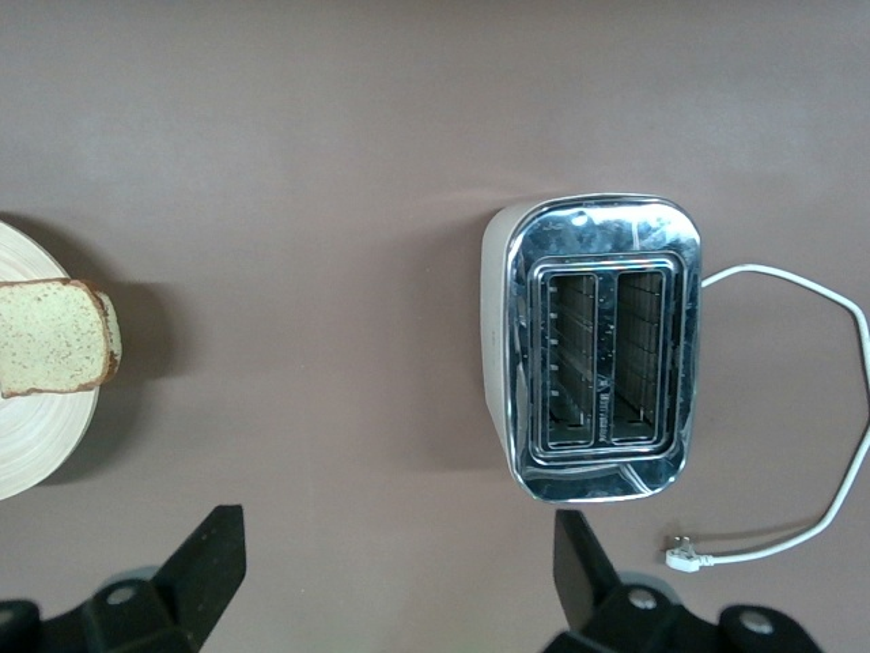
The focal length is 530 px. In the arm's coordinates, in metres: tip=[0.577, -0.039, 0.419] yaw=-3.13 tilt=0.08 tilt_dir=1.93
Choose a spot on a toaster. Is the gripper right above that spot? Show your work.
Toaster: at (597, 355)
Where the gripper would land: (414, 312)
Offset right in the image ~ 0.144 m
Offset up in the image ~ -0.009 m
Image right, in the arm's axes = (cos(yaw), sin(yaw)) = (cos(-3.13), sin(-3.13)) = (-1.000, -0.012)
Image up, in the arm's axes = (-sin(yaw), cos(yaw)) = (0.012, -1.000)
Move = offset right * image right + offset up * image up = 0.144 * (-1.000, -0.012) + (-0.009) * (0.012, -1.000) = (-0.144, 0.007) m
Target = tip + move = (0.577, -0.039) + (-0.144, 0.007) = (0.433, -0.032) m
Length of the move = sqrt((-0.144)**2 + 0.007**2) = 0.144 m
Lined up (within 0.02 m)? 0.144 >= 0.02, so no
